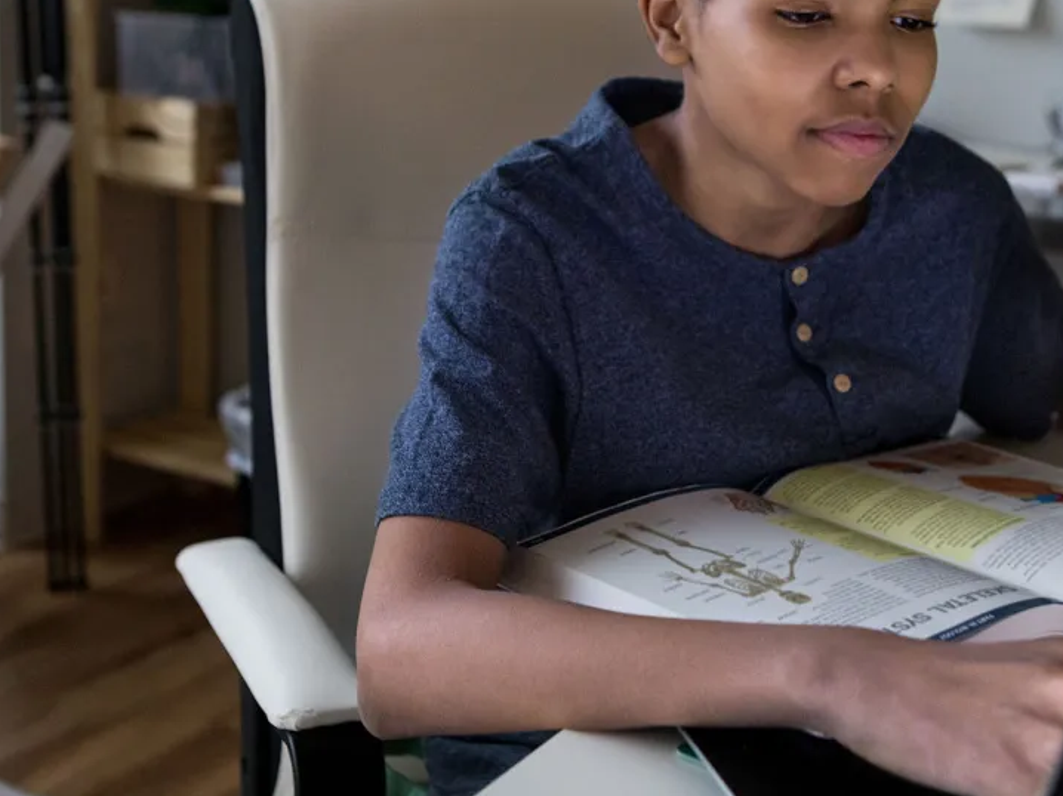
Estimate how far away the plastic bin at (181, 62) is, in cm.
258.6
